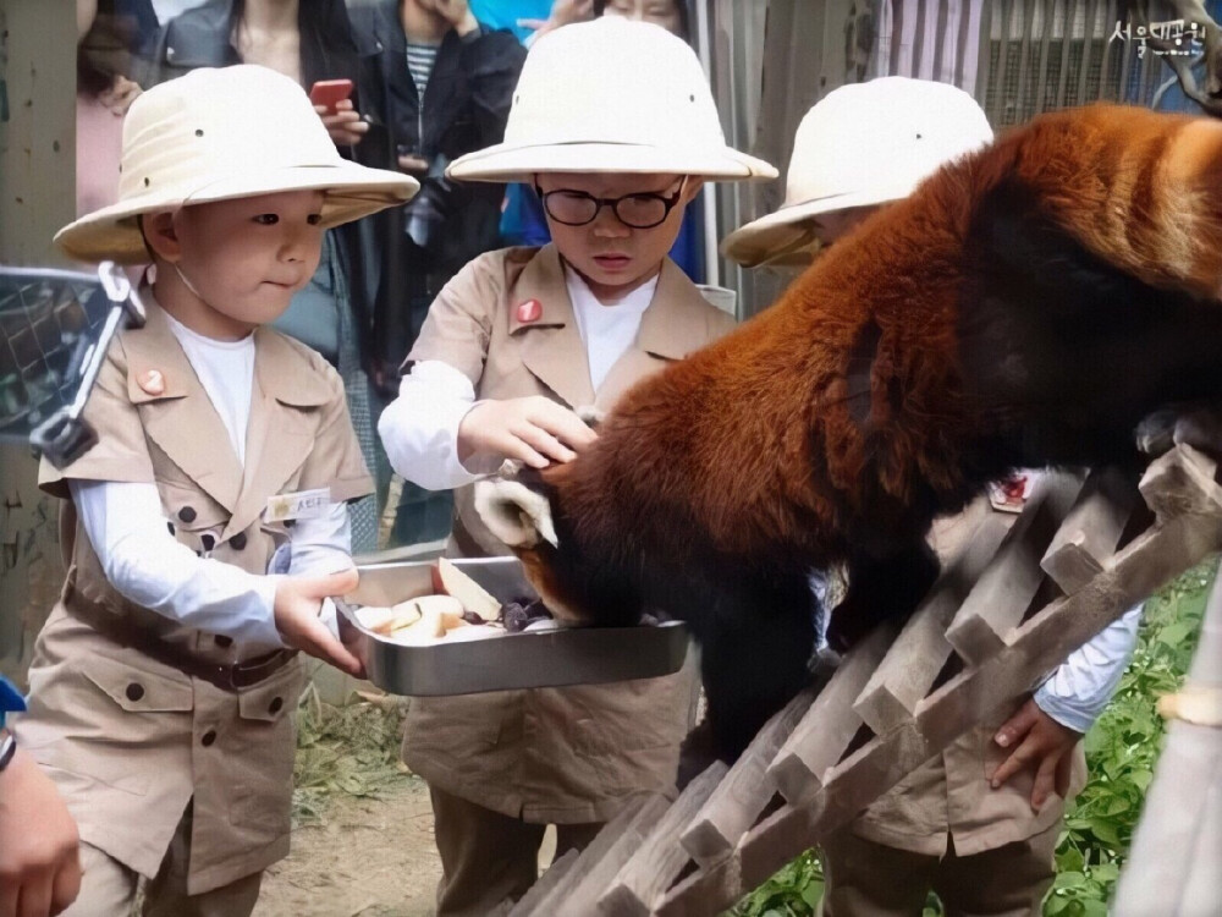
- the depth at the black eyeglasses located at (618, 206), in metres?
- approx. 1.663 metres
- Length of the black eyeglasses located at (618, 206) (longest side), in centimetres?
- approx. 12.0 centimetres
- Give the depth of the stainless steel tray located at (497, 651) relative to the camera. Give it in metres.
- approx. 1.448 metres
